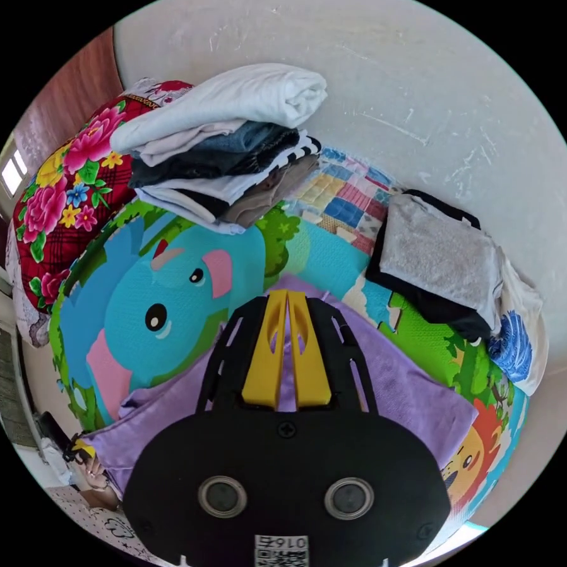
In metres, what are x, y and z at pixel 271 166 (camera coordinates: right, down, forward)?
(-0.021, -0.208, 0.278)

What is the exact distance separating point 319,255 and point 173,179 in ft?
0.976

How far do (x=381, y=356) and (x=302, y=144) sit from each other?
1.395 feet

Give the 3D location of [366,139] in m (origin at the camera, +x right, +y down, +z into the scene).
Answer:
(0.211, -0.375, 0.344)

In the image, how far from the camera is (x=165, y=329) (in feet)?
0.767

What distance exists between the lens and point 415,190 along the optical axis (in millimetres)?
336

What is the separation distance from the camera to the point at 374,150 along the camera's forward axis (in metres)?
0.356

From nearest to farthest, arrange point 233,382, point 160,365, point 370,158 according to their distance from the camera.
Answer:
point 233,382 → point 160,365 → point 370,158

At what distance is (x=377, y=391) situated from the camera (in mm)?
166

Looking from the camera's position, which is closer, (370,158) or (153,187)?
(153,187)

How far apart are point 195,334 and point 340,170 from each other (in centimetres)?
49.0

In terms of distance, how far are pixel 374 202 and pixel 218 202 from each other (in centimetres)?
33.4

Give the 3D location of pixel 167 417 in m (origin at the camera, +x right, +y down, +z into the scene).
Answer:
(-0.151, 0.169, 0.158)

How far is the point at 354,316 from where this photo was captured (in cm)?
20.2

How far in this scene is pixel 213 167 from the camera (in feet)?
0.712

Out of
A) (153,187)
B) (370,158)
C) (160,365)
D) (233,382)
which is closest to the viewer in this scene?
(233,382)

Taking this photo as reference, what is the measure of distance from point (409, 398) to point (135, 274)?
48.1 cm

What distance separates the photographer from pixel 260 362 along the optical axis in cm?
7.0

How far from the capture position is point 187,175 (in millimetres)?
241

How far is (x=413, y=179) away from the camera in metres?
0.349

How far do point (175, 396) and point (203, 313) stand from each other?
0.123 metres

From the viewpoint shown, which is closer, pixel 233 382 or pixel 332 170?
pixel 233 382

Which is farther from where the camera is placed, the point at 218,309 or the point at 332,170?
the point at 332,170
